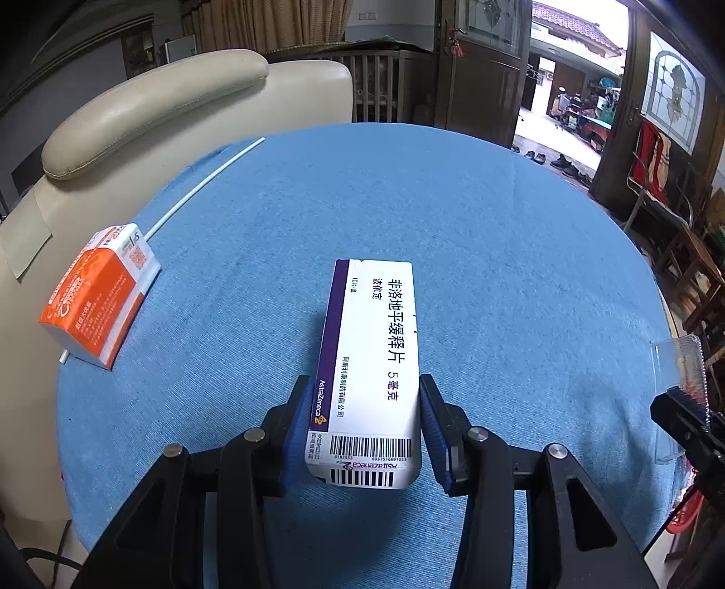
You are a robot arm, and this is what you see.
(1) What distance separates the white medicine box at [372, 362] from the camera? A rough figure will do. Say it as you would aloud.
Solution: Twelve centimetres.
(2) What distance separates the blue tablecloth at [498, 271] from the camera? A rough figure will do. Say it as you would aloud.
Solution: Twenty-four centimetres.
(3) What distance separates the spot at [150, 226] from the camera? A rough figure will do. Say it as you would aloud.
Solution: Thirty-two centimetres.
(4) What distance separates the spot at [468, 438] from the camera? A rough figure will do. Say it as you would aloud.
Solution: Seven centimetres.
